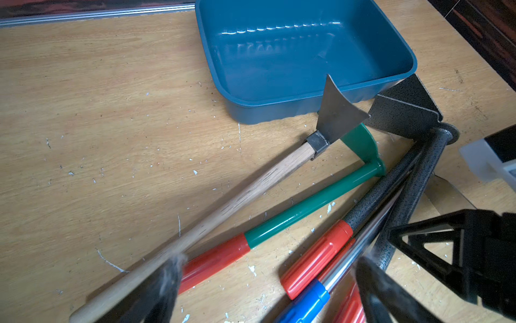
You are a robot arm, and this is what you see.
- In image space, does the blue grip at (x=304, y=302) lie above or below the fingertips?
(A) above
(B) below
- B
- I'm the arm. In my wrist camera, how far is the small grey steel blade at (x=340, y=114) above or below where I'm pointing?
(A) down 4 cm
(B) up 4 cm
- B
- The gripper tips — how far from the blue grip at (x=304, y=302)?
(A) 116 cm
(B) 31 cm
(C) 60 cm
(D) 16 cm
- D
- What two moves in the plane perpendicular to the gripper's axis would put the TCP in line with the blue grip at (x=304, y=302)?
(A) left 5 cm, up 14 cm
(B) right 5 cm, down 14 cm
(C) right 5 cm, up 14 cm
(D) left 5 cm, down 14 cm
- B
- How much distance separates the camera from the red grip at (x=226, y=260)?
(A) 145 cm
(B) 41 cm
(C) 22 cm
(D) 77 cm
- C
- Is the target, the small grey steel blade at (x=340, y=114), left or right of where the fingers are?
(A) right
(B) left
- A
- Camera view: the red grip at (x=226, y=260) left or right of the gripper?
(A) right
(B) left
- B
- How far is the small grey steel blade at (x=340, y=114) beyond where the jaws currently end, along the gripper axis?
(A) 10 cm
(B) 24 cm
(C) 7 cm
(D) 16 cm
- D
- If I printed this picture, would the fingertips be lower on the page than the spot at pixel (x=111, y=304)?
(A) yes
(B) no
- B
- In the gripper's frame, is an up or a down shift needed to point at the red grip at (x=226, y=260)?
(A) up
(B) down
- B
